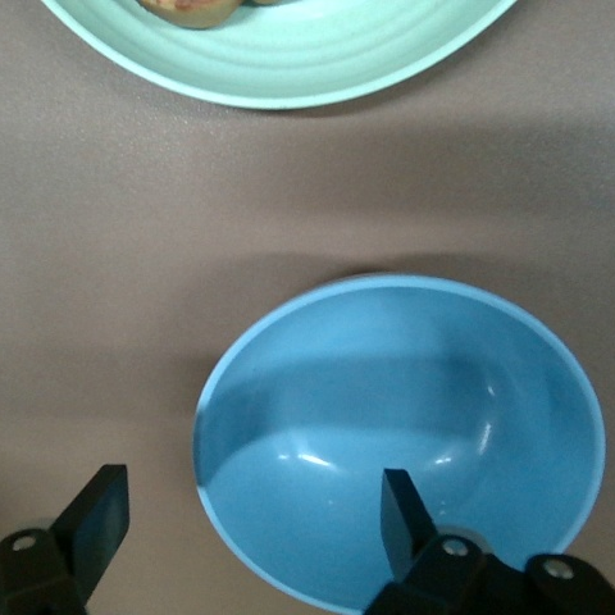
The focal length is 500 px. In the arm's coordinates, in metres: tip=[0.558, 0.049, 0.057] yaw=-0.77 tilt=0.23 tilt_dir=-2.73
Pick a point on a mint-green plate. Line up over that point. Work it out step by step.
Mint-green plate: at (291, 54)
Where the gripper would land: (270, 429)
Offset right in the image ~ 0.010 m
Offset up in the image ~ 0.142 m
Image right, in the arm's axes = (cos(yaw), sin(yaw)) = (cos(-0.77), sin(-0.77)) = (0.718, -0.696)
Image up, in the arm's axes = (-sin(yaw), cos(yaw)) = (0.696, 0.718)
Move = offset right * image right + offset up * image up = 0.010 * (0.718, -0.696) + 0.142 * (0.696, 0.718) = (0.106, 0.095) m
Target = tip + move = (0.558, 0.049) + (0.106, 0.095) = (0.664, 0.144) m
Distance to move = sqrt(0.106**2 + 0.095**2) = 0.142 m
Lined up before moving (within 0.02 m)? 0.142 >= 0.02, so no
